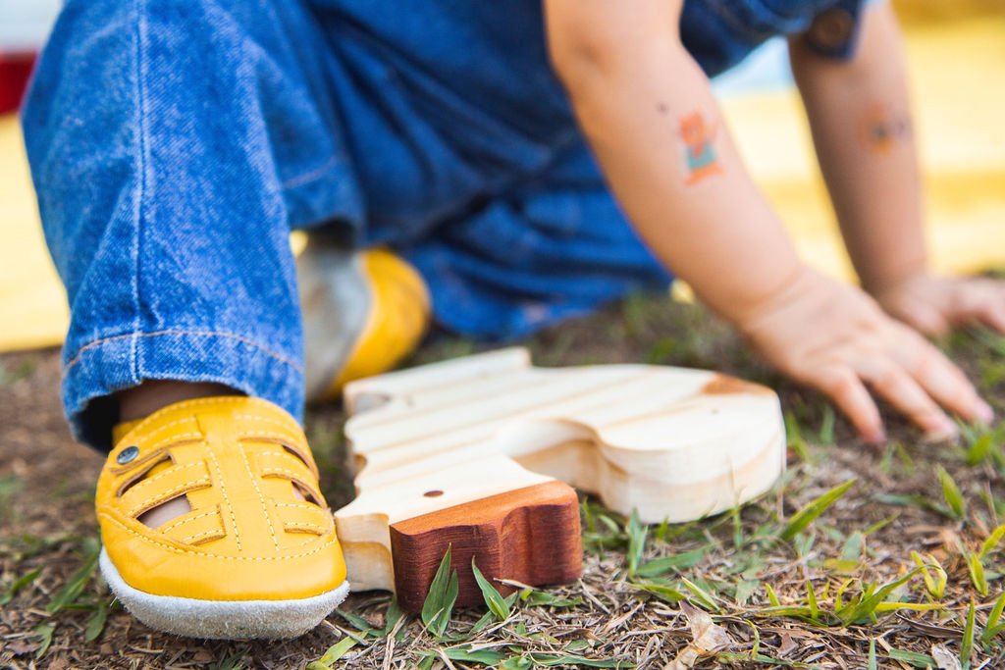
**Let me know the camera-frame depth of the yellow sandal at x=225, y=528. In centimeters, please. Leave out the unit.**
37.0

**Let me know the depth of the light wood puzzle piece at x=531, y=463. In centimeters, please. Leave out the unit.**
45.2

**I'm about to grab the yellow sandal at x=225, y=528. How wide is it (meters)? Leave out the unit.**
0.064

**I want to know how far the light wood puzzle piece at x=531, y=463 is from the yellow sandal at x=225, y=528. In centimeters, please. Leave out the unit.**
11.6

